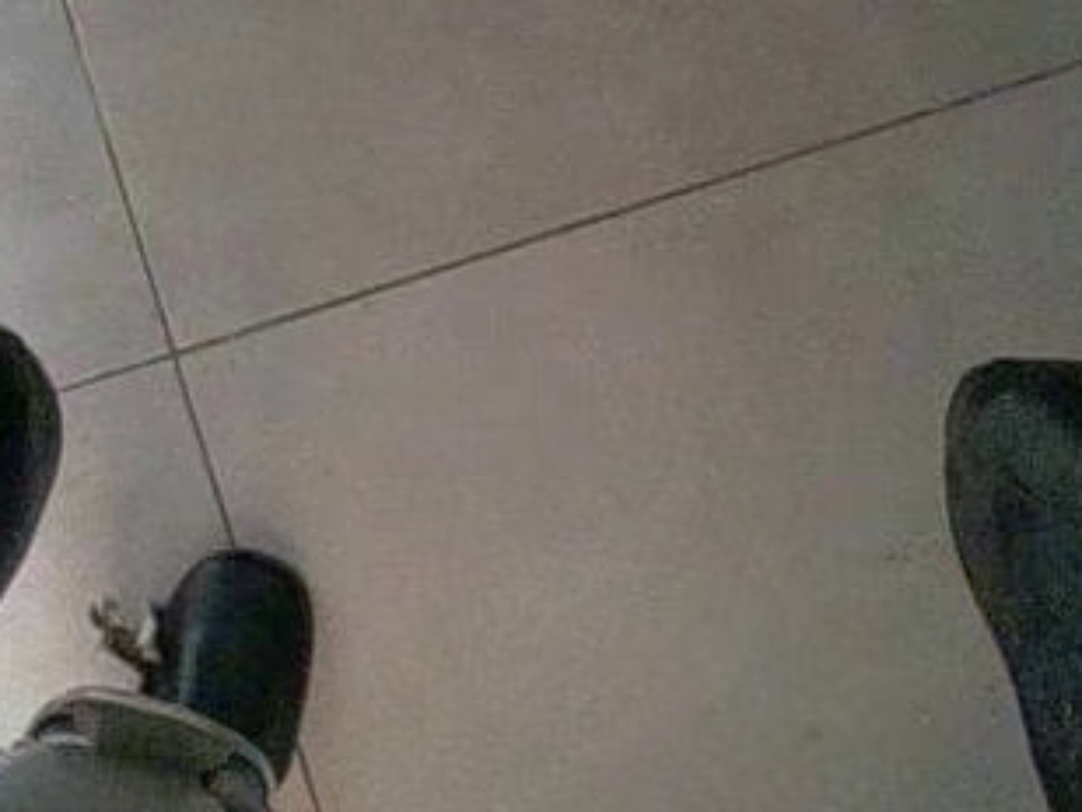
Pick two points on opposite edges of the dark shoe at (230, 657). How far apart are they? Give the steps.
True size ~ 6.4 cm
Opposite edges: (156, 643), (307, 673)
Size in pixels = sqrt((307 - 156)**2 + (673 - 643)**2) = 154 px
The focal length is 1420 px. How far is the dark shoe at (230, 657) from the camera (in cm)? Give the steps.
Distance = focal length * true size / size in pixels = 1420 * 6.4 / 154 = 59.0 cm
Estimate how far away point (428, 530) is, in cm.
61.8
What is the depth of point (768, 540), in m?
0.63
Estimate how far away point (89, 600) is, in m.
0.61
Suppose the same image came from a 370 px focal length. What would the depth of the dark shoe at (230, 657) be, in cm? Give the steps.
Distance = focal length * true size / size in pixels = 370 * 6.4 / 154 = 15.4 cm
